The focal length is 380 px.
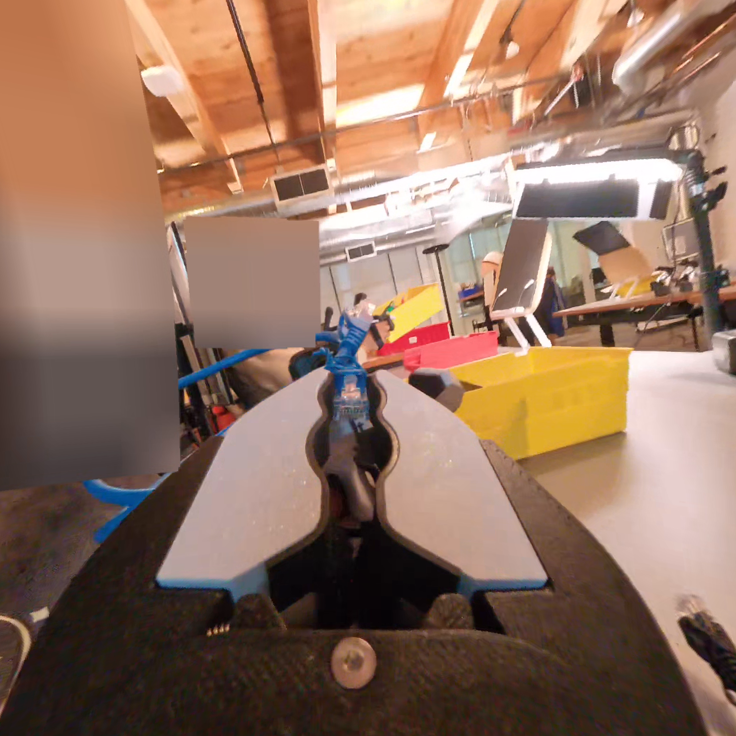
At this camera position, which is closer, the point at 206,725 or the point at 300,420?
the point at 206,725

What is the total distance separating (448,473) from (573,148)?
5970mm

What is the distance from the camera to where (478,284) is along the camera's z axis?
5.126 meters

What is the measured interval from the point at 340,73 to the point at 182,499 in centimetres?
489.2

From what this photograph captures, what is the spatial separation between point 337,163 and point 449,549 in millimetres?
5740

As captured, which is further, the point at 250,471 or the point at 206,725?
the point at 250,471

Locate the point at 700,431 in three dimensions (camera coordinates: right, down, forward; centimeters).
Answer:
(37.5, 7.6, 44.8)

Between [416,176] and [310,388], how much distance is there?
5.265m

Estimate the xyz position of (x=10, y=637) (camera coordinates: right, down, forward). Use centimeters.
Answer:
(-13.3, 10.1, 12.9)

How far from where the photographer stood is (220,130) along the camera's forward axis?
4.371 meters

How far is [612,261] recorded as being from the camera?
9.026 ft

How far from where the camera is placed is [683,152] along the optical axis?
75.0cm

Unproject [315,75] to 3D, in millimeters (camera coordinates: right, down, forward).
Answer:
(-531, -2786, 3940)

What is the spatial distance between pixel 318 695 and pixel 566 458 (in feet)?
1.558

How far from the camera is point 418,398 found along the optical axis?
111 mm

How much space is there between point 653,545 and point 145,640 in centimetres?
34.0

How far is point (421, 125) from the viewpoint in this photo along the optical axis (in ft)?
16.196

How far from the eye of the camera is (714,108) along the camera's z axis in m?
4.789

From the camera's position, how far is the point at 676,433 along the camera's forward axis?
0.453 meters

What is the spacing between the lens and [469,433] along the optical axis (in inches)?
3.83
